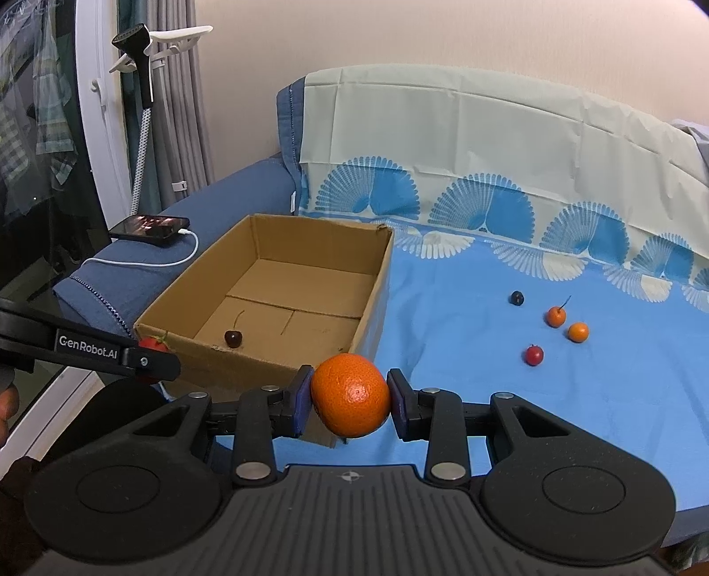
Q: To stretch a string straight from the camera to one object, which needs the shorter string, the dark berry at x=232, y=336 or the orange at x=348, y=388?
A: The orange
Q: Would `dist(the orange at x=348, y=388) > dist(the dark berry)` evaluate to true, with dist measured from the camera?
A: No
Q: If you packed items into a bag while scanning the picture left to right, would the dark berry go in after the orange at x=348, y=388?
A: No
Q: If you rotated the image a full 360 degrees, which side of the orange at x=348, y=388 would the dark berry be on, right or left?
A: Left
